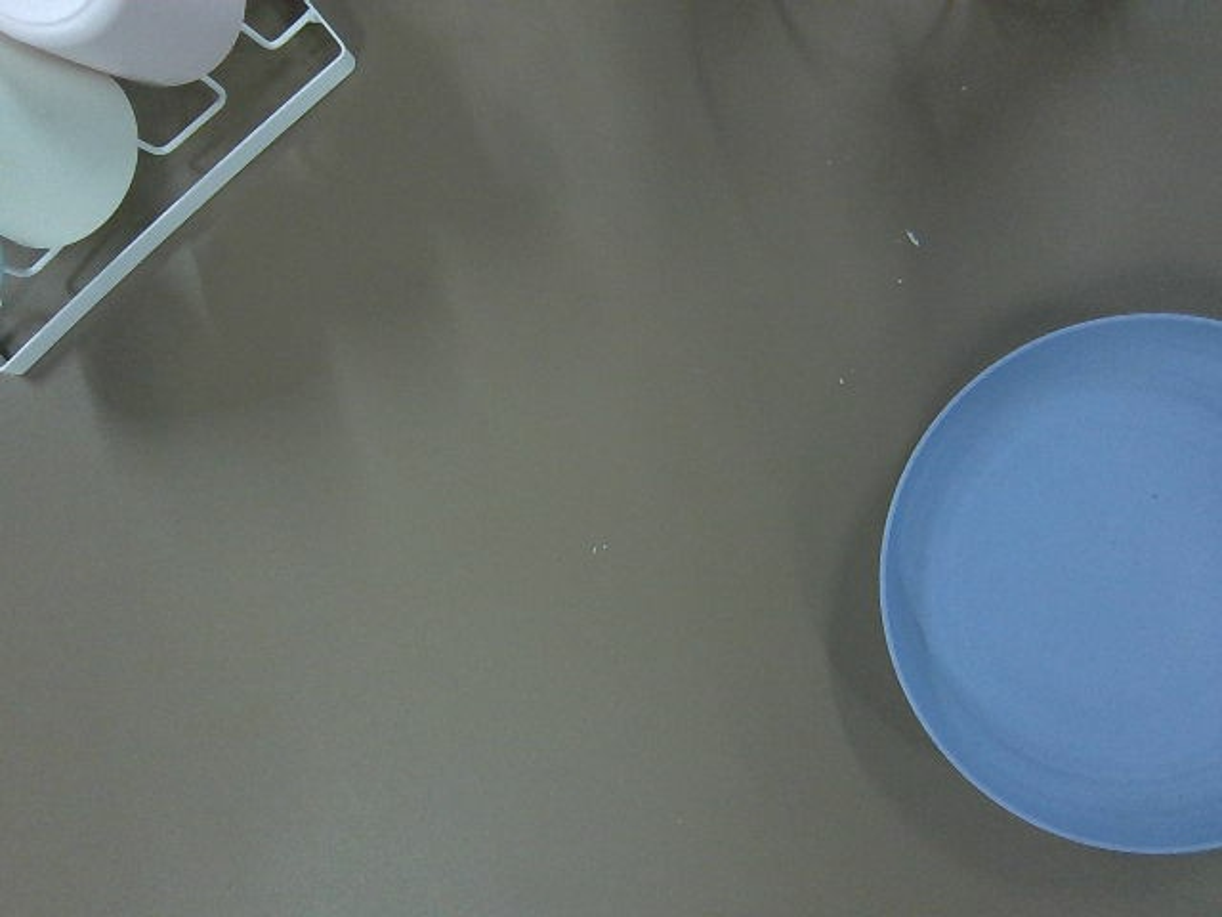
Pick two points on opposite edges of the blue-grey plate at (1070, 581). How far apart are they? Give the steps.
Real size ≈ 21.3 cm
Edge pixels: (1051, 333), (1051, 831)
Size in the image = 831 - 333 = 498 px
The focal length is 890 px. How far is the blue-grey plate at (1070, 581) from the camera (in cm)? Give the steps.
Depth = focal length * real size / size in the image = 890 * 21.3 / 498 = 38.1 cm
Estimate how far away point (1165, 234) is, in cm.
39.5
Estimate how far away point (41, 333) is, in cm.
42.5
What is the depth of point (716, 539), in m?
0.408
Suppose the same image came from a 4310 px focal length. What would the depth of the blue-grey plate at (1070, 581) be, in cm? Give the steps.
Depth = focal length * real size / size in the image = 4310 * 21.3 / 498 = 184.3 cm
